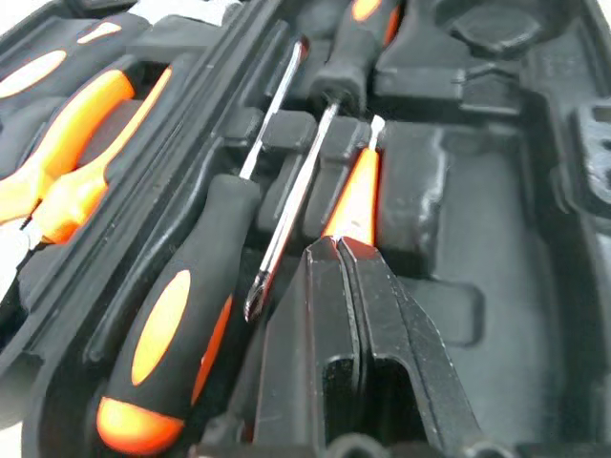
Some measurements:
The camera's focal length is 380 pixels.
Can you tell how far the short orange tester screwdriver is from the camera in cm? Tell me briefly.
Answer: 11.7 cm from the camera.
